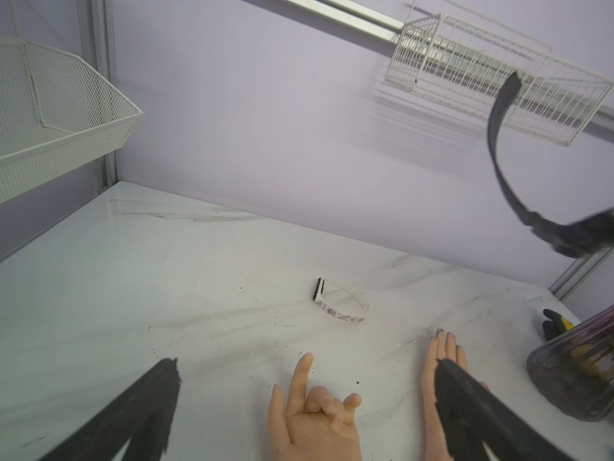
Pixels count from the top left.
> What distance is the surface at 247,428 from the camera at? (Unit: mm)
265 millimetres.
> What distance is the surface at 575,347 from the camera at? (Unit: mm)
392 millimetres.
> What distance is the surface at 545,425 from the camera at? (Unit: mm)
365 millimetres.
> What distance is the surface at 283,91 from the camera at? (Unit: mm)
494 millimetres.
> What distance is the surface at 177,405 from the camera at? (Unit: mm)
263 millimetres.
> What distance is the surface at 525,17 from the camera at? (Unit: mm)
430 millimetres.
